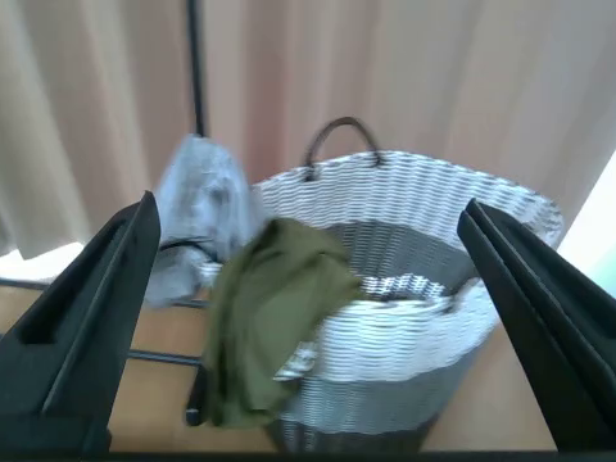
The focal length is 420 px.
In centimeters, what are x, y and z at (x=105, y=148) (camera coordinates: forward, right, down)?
(84.3, -42.1, -17.2)

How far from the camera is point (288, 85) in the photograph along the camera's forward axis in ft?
2.64

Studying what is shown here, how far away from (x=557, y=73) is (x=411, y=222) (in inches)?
14.44

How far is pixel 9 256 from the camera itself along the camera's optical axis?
0.97 m

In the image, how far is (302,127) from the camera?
2.854 feet

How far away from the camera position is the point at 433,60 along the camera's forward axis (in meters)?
0.81

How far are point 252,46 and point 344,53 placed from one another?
0.565ft

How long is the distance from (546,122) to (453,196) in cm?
27.9

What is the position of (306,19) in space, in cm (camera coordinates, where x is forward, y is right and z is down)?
(73.5, -0.4, -37.1)

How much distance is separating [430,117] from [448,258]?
32.0cm

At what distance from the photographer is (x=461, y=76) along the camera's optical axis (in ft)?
2.72

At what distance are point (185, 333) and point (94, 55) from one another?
56.1 cm

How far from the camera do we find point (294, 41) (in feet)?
2.48

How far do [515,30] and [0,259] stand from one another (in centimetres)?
119.9

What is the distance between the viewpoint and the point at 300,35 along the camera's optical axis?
751mm

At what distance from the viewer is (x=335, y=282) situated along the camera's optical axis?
1.294 ft

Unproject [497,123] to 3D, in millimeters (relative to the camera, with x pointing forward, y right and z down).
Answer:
(823, 361, -205)

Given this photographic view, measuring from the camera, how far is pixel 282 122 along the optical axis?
0.85m
